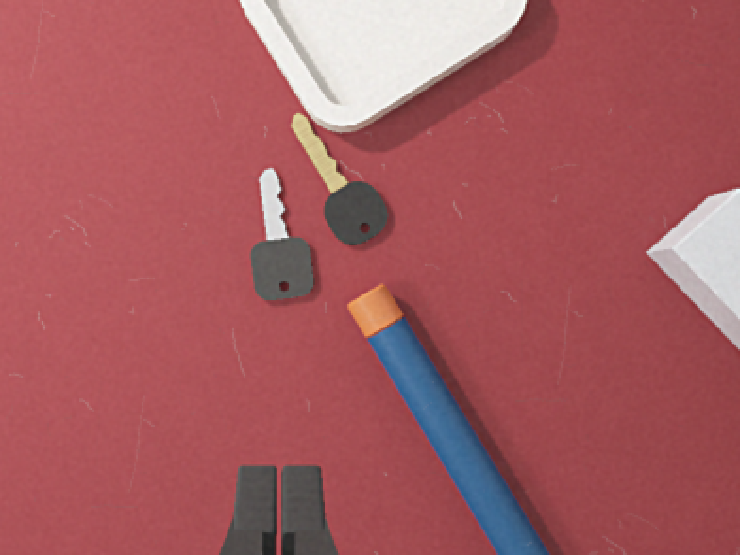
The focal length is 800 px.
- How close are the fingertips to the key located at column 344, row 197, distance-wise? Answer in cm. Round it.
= 17
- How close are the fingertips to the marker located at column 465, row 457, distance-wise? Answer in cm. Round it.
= 15
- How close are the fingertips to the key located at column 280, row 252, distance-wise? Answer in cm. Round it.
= 16
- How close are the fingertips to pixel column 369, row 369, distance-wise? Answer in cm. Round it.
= 15
